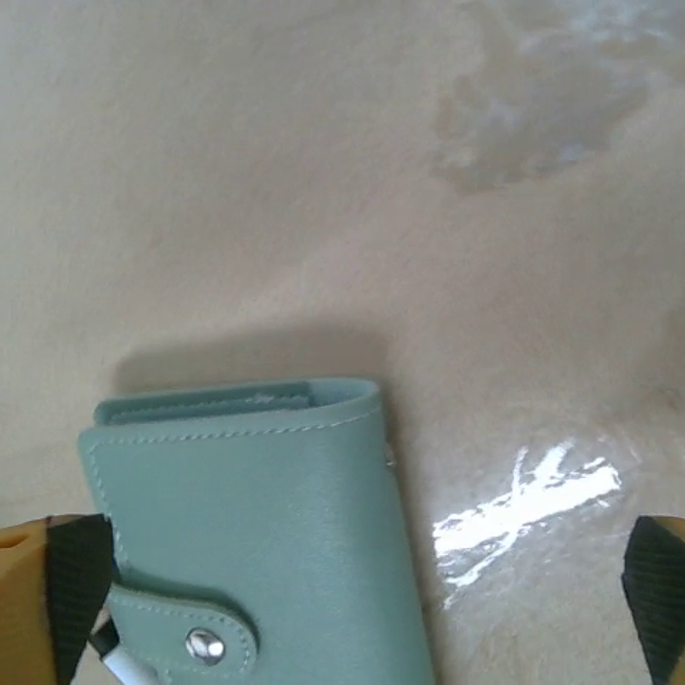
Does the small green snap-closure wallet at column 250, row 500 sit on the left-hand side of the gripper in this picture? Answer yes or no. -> yes
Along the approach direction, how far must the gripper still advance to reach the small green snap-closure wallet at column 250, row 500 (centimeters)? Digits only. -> 2.4
